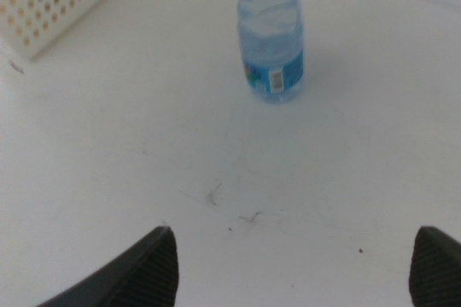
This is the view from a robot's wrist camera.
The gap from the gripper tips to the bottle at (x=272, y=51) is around 0.275 m.
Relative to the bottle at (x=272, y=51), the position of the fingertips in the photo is lower.
